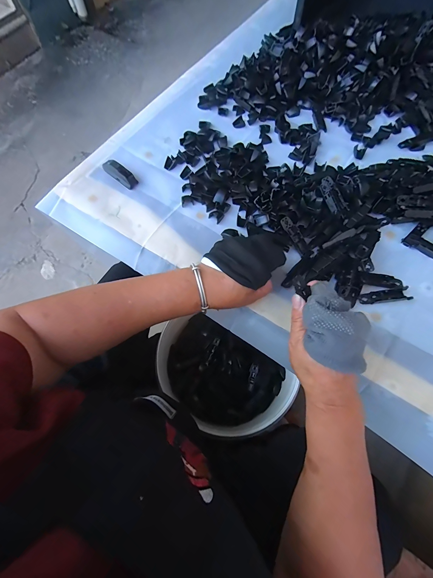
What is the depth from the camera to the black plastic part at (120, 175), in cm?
46.4
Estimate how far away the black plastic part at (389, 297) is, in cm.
35.5
